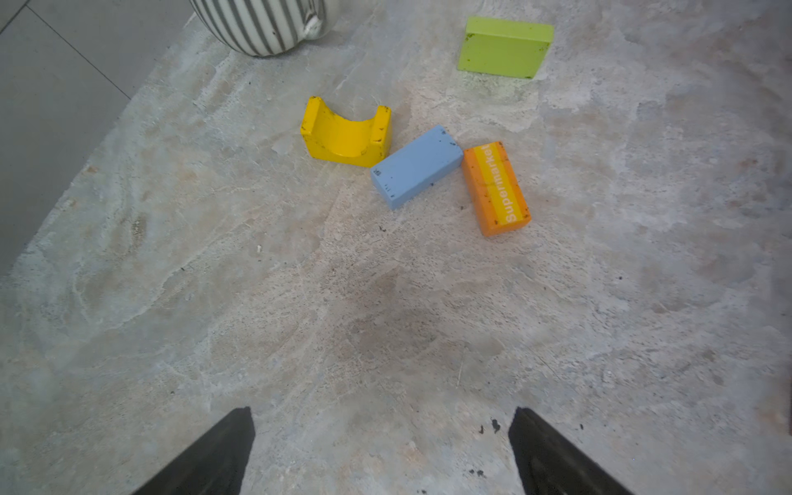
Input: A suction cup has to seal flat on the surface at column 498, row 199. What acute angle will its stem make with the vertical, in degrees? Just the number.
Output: 1
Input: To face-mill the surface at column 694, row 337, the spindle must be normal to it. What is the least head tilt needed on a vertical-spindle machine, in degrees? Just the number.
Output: 0
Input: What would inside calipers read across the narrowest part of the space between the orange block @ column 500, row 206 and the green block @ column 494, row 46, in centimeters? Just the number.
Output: 7
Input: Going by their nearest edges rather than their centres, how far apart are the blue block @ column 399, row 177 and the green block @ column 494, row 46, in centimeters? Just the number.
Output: 6
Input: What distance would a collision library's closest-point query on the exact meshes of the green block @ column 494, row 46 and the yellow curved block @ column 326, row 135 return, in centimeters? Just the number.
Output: 8
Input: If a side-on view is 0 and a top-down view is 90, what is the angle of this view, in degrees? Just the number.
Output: 72
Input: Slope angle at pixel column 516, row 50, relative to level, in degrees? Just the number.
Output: 90
